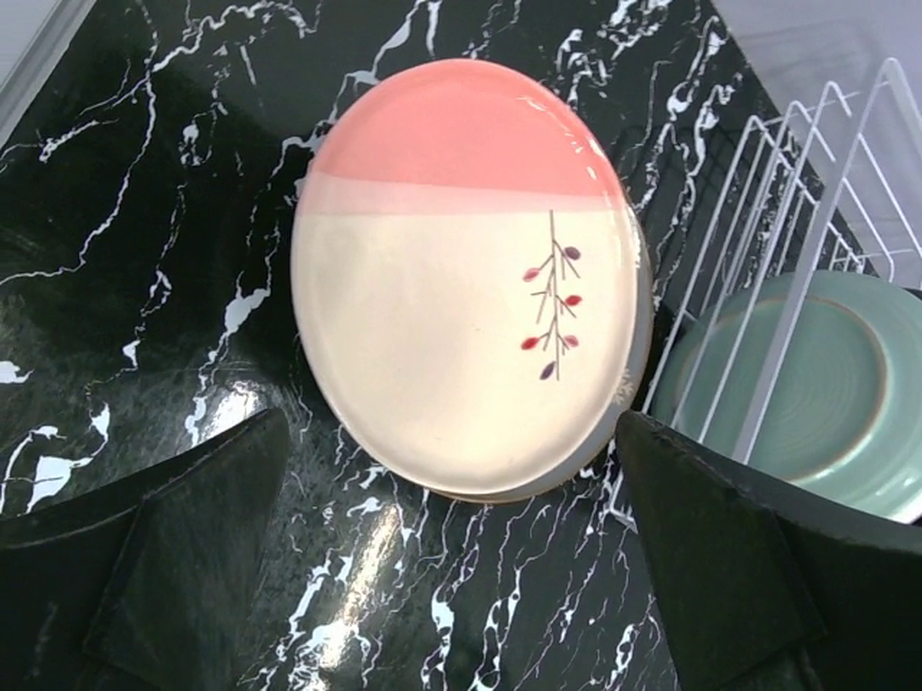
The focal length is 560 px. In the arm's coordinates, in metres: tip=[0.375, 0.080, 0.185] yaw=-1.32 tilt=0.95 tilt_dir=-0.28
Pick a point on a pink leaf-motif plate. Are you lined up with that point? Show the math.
Pink leaf-motif plate: pixel (471, 277)
Where the gripper would land if it went straight down: (324, 380)
Error right in the picture ≈ 0.078 m
Error up in the picture ≈ 0.044 m
Picture right, in the arm's axes = (cos(yaw), sin(yaw)) = (cos(-1.32), sin(-1.32)) = (0.248, -0.969)
Picture up, in the arm's axes = (-sin(yaw), cos(yaw)) = (0.969, 0.248)
Move = error right · picture right + error up · picture up = 0.078 · (0.248, -0.969) + 0.044 · (0.969, 0.248) = (0.062, -0.065) m
Goal = tip + move = (0.375, 0.080) + (0.062, -0.065) = (0.437, 0.015) m
Length of the move = √(0.062² + (-0.065)²) = 0.090 m
Lined up (within 0.02 m)? 0.090 ≥ 0.02, so no
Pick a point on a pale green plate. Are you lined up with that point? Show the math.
Pale green plate: pixel (840, 435)
Where the gripper would land if it went straight down: (324, 380)
Error right in the picture ≈ 0.283 m
Error up in the picture ≈ -0.045 m
Picture right, in the arm's axes = (cos(yaw), sin(yaw)) = (cos(-1.32), sin(-1.32)) = (0.248, -0.969)
Picture up, in the arm's axes = (-sin(yaw), cos(yaw)) = (0.969, 0.248)
Move = error right · picture right + error up · picture up = 0.283 · (0.248, -0.969) + (-0.045) · (0.969, 0.248) = (0.027, -0.285) m
Goal = tip + move = (0.375, 0.080) + (0.027, -0.285) = (0.402, -0.205) m
Length of the move = √(0.027² + (-0.285)²) = 0.286 m
Lined up (within 0.02 m)? 0.286 ≥ 0.02, so no
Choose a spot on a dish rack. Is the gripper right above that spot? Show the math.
Dish rack: pixel (827, 212)
Where the gripper would land if it went straight down: (324, 380)
Error right in the picture ≈ 0.344 m
Error up in the picture ≈ 0.096 m
Picture right, in the arm's axes = (cos(yaw), sin(yaw)) = (cos(-1.32), sin(-1.32)) = (0.248, -0.969)
Picture up, in the arm's axes = (-sin(yaw), cos(yaw)) = (0.969, 0.248)
Move = error right · picture right + error up · picture up = 0.344 · (0.248, -0.969) + 0.096 · (0.969, 0.248) = (0.178, -0.310) m
Goal = tip + move = (0.375, 0.080) + (0.178, -0.310) = (0.553, -0.230) m
Length of the move = √(0.178² + (-0.310)²) = 0.357 m
Lined up (within 0.02 m)? 0.357 ≥ 0.02, so no
